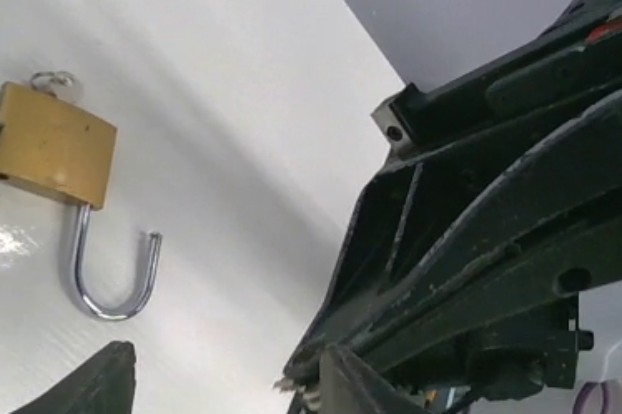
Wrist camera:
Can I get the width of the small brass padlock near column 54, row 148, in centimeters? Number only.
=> 6.0
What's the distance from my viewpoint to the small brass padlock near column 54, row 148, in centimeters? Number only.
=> 34.3
